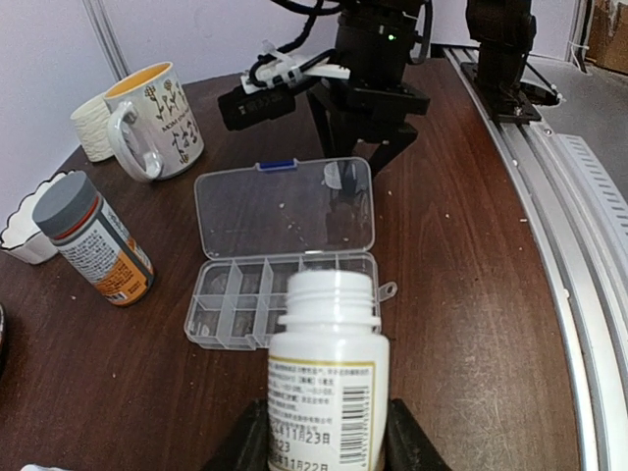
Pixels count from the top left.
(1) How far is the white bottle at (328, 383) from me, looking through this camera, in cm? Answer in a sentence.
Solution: From the lens, the white bottle at (328, 383) is about 7.2 centimeters away.
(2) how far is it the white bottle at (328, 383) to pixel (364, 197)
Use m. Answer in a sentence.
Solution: The direct distance between the white bottle at (328, 383) and pixel (364, 197) works out to 0.168 meters.
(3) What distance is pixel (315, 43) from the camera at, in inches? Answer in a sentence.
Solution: Pixel (315, 43) sits 22.8 inches from the camera.
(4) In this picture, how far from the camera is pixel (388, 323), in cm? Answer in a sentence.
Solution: Pixel (388, 323) has a depth from the camera of 20.6 centimeters.
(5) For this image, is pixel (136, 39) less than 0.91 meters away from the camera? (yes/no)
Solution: yes
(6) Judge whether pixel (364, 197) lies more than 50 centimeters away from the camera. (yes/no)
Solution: no
